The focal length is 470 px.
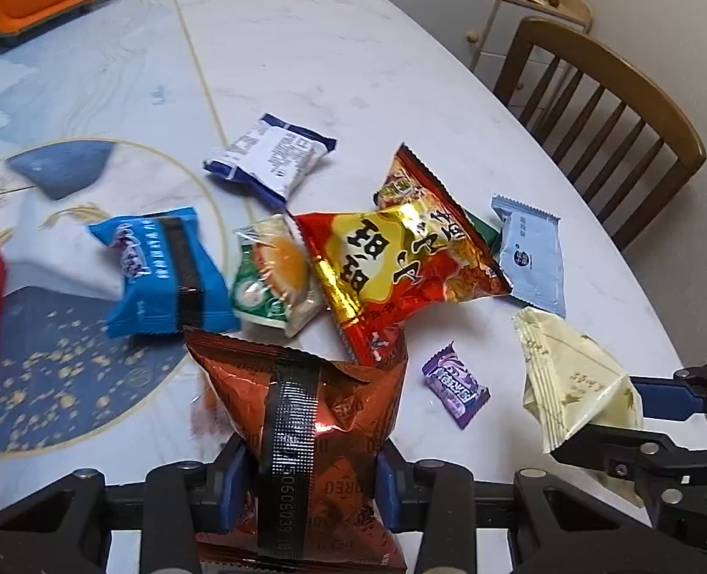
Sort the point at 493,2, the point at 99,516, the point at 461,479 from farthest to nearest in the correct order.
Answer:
the point at 493,2, the point at 461,479, the point at 99,516

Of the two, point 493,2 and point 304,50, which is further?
point 493,2

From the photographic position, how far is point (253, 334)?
24.6cm

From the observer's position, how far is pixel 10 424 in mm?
181

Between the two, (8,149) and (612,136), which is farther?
(612,136)

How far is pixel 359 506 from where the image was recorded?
0.123m

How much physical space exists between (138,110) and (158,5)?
280 mm

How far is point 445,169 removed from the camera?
1.234 feet

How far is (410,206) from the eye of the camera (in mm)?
236

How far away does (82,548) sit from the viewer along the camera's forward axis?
0.191 feet

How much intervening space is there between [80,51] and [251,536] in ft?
1.673

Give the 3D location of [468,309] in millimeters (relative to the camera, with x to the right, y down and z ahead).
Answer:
(73, 13, 291)

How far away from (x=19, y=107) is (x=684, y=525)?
52.4 centimetres

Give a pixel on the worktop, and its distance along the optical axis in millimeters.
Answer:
(346, 60), 464 millimeters

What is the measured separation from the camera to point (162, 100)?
36.1 centimetres

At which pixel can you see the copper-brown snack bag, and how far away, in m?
[308, 415], 0.124 m

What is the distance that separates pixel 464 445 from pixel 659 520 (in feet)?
0.434

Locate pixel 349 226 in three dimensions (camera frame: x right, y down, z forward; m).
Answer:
(-0.002, -0.032, 0.243)

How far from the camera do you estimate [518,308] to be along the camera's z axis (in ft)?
0.992
